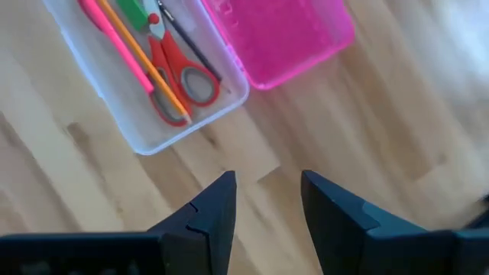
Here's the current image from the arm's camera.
Gripper-to-orange pencil near 157,76 alignment offset, please.
A: right: 0.108 m, up: 0.026 m B: right: 0.108 m, down: 0.026 m C: left: 0.108 m, up: 0.026 m D: left: 0.108 m, down: 0.026 m
C
Estimate how much forward motion is left before the fingertips come level with the scissors near 192,82.
A: 0.099 m B: 0.178 m
B
How far forward of the tool tip is the pink lid near 283,33, along the tool axis?
A: 0.218 m B: 0.034 m C: 0.063 m D: 0.117 m
A
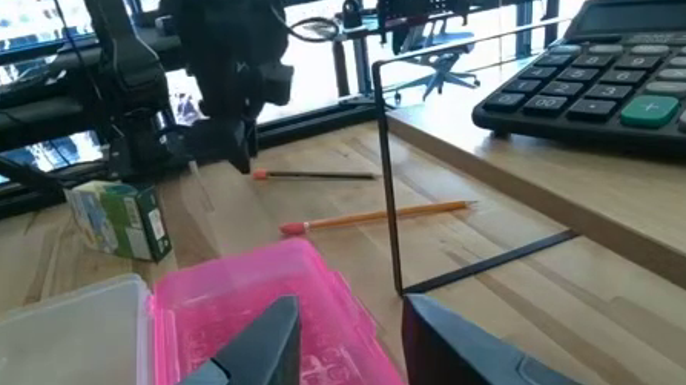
Estimate how much forward motion is left before the fingertips come level with the orange pencil near 344,221.
A: 0.382 m B: 0.756 m C: 0.193 m D: 0.098 m
A
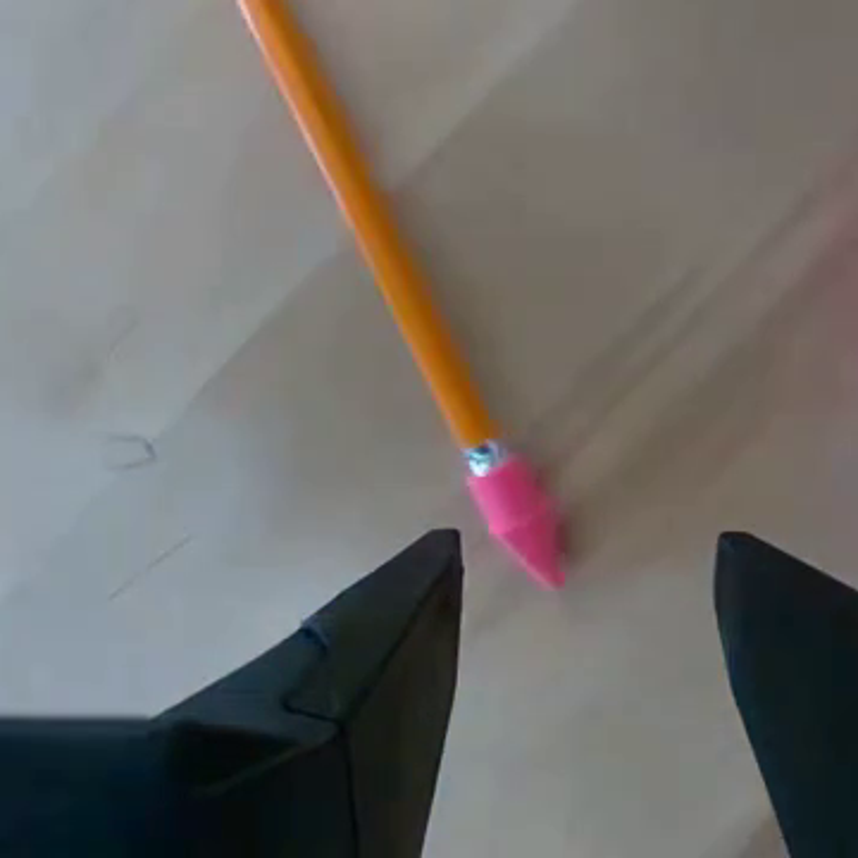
Estimate how much forward motion is left before the fingertips come level with the orange pencil near 504,485.
A: 0.016 m B: 0.034 m
B
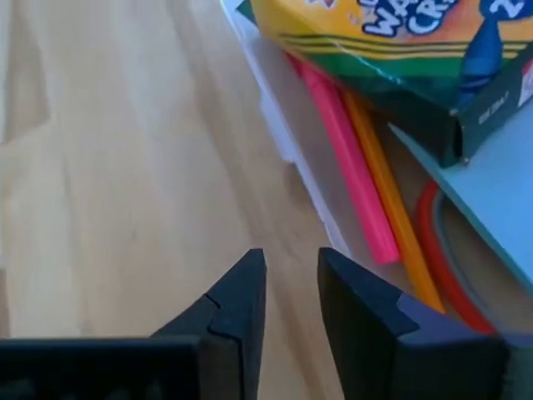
Estimate how much forward motion is left before the fingertips come level with the orange pencil near 412,255. Use metres.
0.011 m
